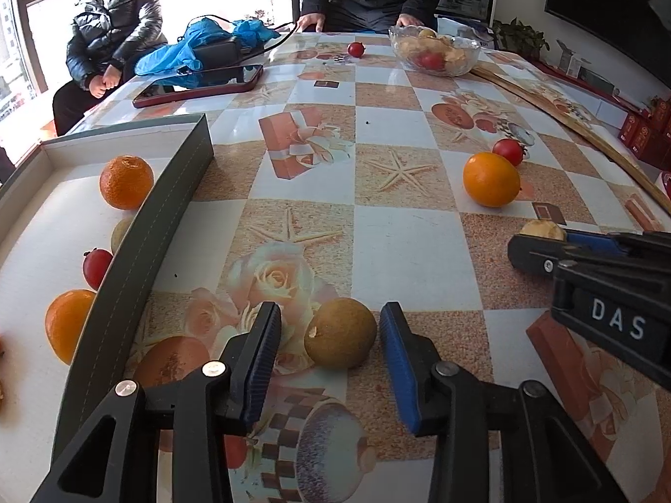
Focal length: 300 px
direction to move the round brown-green pear-like fruit seen at (340, 332) to reach the shallow white-floored box seen at (150, 216), left or right: left
The shallow white-floored box seen at (150, 216) is the target; the vertical direction the round brown-green pear-like fruit seen at (340, 332) needs to travel in the image is up.
